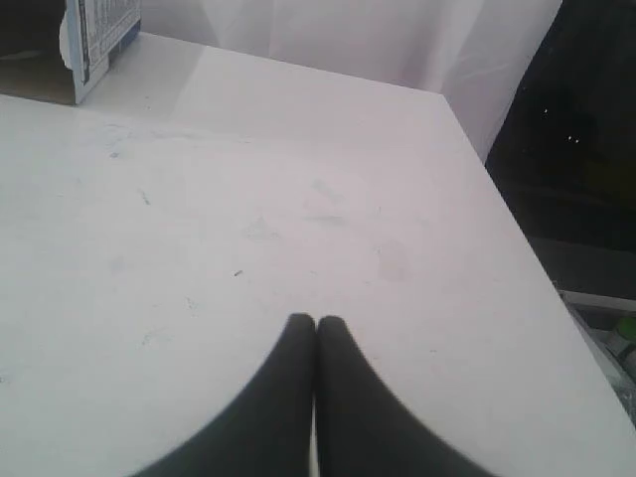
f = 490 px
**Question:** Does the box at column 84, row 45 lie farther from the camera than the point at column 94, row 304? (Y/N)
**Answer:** Y

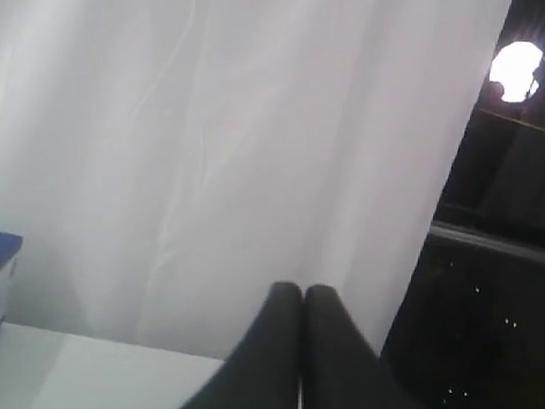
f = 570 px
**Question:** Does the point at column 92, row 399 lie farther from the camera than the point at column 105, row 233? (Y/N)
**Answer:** N

